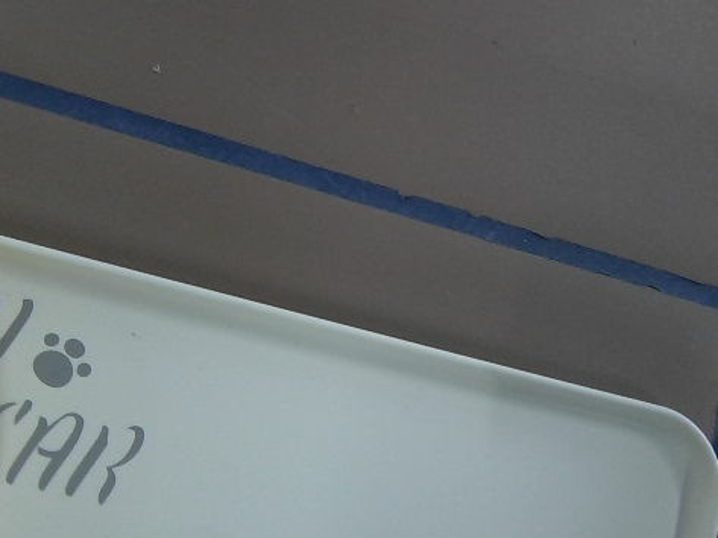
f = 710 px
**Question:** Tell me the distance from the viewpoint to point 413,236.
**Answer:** Around 293 millimetres.

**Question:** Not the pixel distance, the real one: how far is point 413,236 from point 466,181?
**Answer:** Close to 34 millimetres.

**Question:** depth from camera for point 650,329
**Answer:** 308 millimetres, roughly.

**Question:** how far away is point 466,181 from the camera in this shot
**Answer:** Close to 299 millimetres.

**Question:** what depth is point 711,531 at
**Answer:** It's 294 millimetres away.

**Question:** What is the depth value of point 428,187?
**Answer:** 296 millimetres, roughly.

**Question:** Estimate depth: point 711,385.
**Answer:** Maybe 310 millimetres.

